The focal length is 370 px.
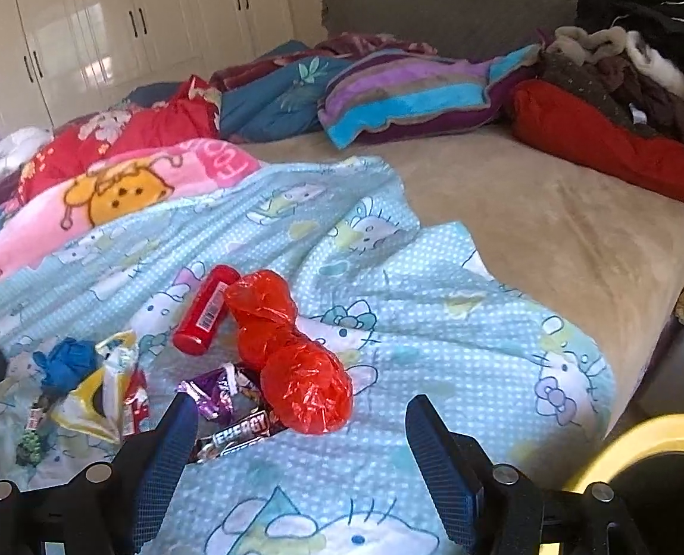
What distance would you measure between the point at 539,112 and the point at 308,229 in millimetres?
546

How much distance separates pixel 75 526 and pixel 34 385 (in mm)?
346

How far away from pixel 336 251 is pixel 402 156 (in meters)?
0.351

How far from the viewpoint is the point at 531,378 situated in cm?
23.5

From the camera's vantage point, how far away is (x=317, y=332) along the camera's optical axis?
0.296 m

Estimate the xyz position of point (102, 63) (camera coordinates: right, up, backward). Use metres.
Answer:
(-1.617, 1.578, -1.845)

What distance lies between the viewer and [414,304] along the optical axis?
29.4cm

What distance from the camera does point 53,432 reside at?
0.689 ft

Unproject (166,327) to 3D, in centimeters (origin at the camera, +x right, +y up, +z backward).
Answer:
(-16.7, -4.6, -31.9)

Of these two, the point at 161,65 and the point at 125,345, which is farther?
the point at 161,65

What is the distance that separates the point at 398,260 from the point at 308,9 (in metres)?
2.868

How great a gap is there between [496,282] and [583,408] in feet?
0.470

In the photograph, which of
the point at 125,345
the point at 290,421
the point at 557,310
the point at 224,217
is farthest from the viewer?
the point at 224,217

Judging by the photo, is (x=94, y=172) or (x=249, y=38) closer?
(x=94, y=172)

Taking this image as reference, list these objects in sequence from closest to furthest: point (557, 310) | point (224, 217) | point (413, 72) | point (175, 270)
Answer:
point (557, 310)
point (175, 270)
point (224, 217)
point (413, 72)

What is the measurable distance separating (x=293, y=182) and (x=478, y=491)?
1.708 feet

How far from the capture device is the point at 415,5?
1358 mm

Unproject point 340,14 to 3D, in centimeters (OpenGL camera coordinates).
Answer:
(3.8, 157.6, -177.0)

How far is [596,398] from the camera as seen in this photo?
239 millimetres

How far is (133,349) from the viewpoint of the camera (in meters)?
0.275

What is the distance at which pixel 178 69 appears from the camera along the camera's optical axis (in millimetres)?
2215

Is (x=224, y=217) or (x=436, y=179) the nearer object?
(x=224, y=217)

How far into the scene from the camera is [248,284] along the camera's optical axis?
0.300 m
